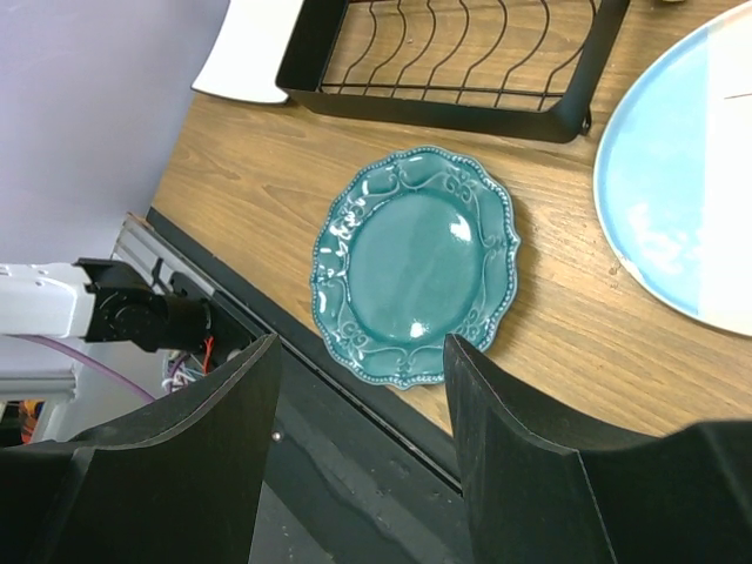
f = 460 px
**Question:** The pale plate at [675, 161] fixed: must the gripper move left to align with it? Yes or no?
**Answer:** No

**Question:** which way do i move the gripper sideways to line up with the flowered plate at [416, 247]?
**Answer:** right

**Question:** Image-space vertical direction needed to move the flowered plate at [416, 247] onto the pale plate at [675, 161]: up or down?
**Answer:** up

